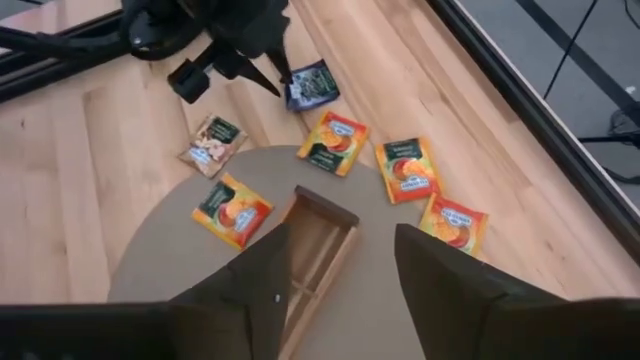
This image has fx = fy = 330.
what is distance of point (358, 64) to the camera
[1] 44.8 cm
[2] 98.4 cm
Answer: 1
Please tell me the depth of point (170, 224) as seen from the camera.
[1] 17.6 cm
[2] 38.8 cm
Answer: 2
Is point (553, 37) located more distant from the camera compared to point (579, 246)?
[1] Yes
[2] No
Answer: 1
If I drew a straight line from point (66, 56) to point (358, 64), how long would it be?
[1] 12.1 cm
[2] 27.7 cm
[3] 42.0 cm
[4] 18.3 cm
Answer: 3
depth check: point (320, 293) beyond point (544, 203)?
[1] No
[2] Yes
Answer: 1
Check whether the distance from the camera to point (66, 56) is below 62 cm.
[1] No
[2] Yes
Answer: 2
For the log: distance between point (170, 224) and point (579, 246)?
[1] 45.2 cm
[2] 151.4 cm
[3] 101.2 cm
[4] 67.7 cm
Answer: 1
What distance separates point (544, 203) from point (320, 293)?
[1] 26.6 cm
[2] 18.2 cm
Answer: 1
